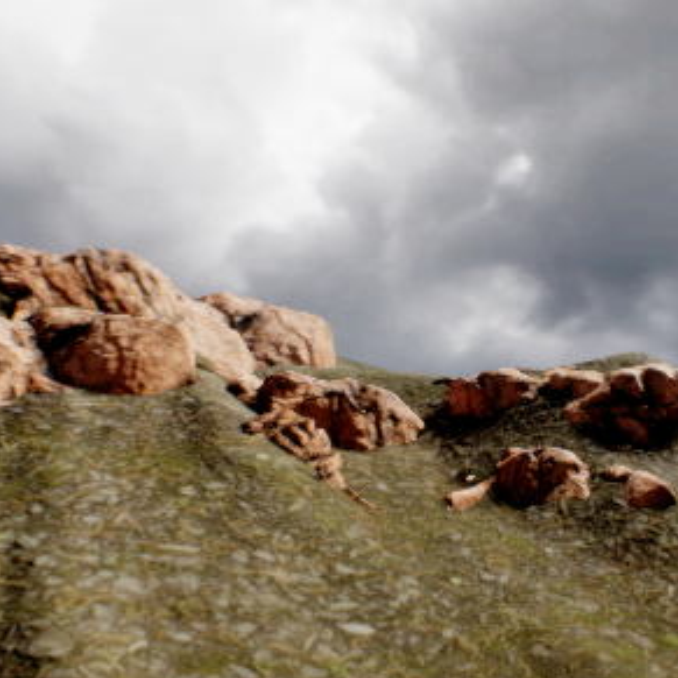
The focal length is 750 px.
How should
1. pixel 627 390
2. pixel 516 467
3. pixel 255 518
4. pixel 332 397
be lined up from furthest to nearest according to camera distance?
pixel 332 397
pixel 627 390
pixel 516 467
pixel 255 518

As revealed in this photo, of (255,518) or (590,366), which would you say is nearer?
(255,518)

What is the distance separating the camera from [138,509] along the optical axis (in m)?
40.3

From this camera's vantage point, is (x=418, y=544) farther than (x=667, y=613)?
Yes

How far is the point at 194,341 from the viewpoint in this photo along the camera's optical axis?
82580 mm

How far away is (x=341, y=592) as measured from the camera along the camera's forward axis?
1425 inches

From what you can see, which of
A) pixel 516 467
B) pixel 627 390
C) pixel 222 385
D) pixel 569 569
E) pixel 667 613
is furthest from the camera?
pixel 222 385

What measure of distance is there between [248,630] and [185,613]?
2.68 metres

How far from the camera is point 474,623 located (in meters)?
33.8

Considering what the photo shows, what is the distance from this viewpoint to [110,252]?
84282mm

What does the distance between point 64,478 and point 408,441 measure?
25.6 meters

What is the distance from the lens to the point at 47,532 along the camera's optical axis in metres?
37.4

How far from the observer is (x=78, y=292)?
77884mm

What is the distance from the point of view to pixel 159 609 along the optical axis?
107 feet

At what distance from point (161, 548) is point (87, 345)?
24683 mm

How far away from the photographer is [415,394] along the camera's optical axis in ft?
231

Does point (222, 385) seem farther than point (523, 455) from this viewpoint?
Yes

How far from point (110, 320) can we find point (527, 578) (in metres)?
37.0

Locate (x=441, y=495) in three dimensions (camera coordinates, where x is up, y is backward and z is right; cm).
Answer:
(-1060, -4884, 697)

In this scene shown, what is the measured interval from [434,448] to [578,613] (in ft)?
79.9

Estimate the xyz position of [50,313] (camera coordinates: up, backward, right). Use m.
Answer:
(1.43, -60.19, -20.09)

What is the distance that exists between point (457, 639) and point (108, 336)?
118 ft

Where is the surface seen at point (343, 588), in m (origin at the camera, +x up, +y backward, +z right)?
(-12.39, -36.62, 0.40)
